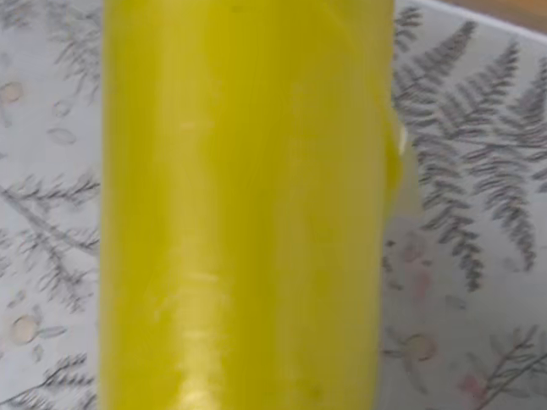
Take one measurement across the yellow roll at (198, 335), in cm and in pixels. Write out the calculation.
Real size ≈ 3.8 cm
Endpoints: (100, 334), (378, 338)
Size in pixels = sqrt((378 - 100)^2 + (338 - 334)^2) = 278 px
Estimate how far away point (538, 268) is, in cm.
19.0
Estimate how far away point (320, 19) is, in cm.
7.4
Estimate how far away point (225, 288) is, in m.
0.07
